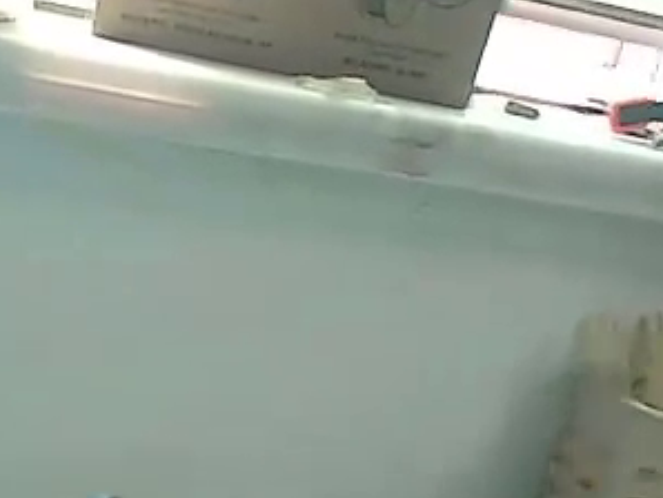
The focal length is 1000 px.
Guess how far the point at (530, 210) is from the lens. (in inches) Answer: 20.4 in
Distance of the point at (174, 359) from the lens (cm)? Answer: 47.3 cm
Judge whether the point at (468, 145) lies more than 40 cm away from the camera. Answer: Yes
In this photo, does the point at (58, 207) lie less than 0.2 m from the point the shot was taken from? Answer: No
